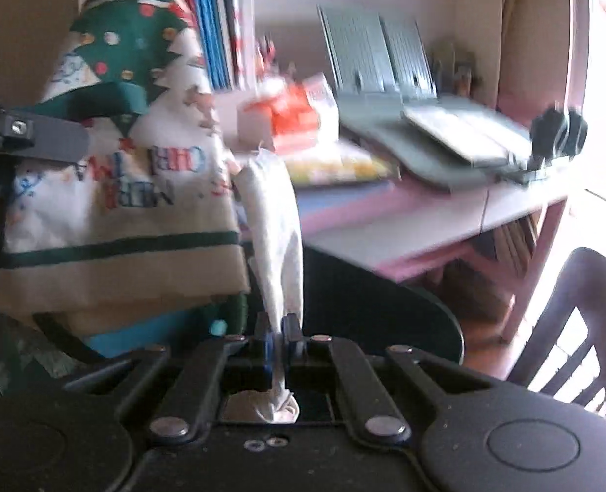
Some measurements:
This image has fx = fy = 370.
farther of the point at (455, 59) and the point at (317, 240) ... The point at (455, 59).
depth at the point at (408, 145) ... 20 in.
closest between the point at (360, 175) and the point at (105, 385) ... The point at (105, 385).
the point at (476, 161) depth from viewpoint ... 19 in.
